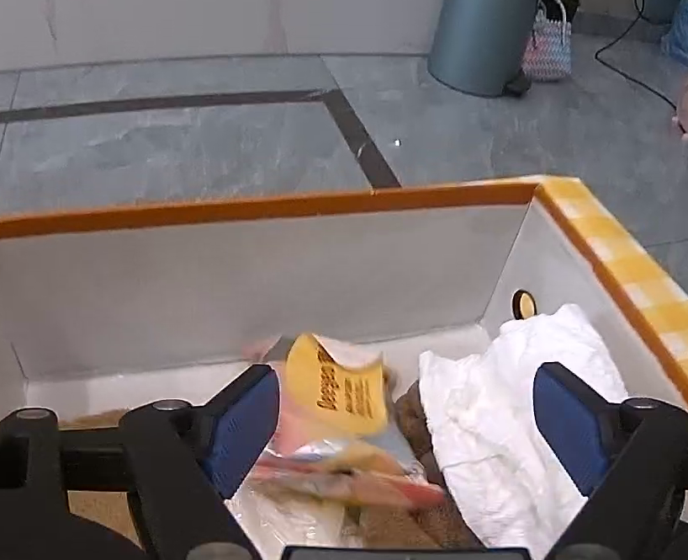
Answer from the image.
Is it the case that point (x=644, y=24) is closer to the camera than point (x=245, y=86)?
[a] No
[b] Yes
[a] No

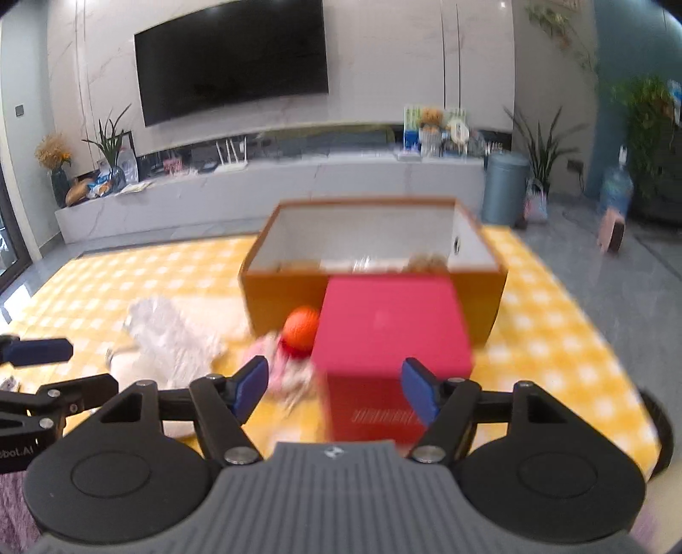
Is it the case that point (x=567, y=373) is closer to the camera than point (x=132, y=209)?
[a] Yes
[b] No
[a] Yes

